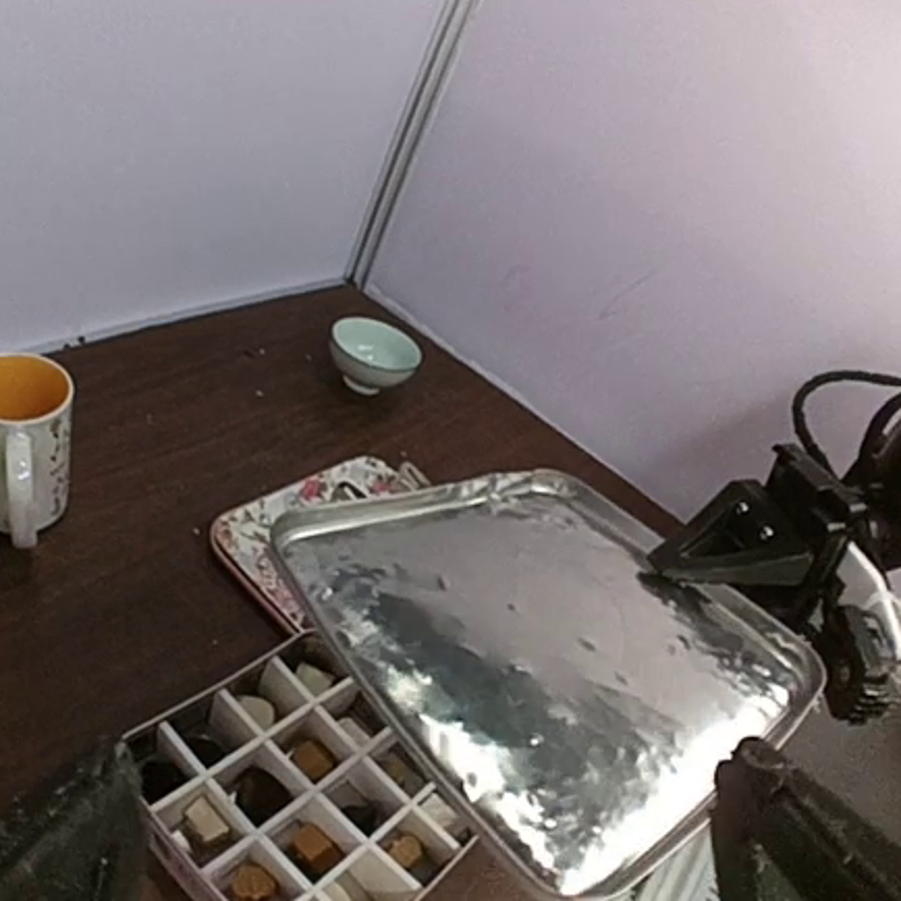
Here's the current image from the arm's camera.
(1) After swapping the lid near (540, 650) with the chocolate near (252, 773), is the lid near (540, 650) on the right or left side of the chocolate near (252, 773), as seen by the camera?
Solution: left
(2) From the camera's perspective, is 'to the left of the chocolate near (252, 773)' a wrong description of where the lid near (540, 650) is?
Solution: yes
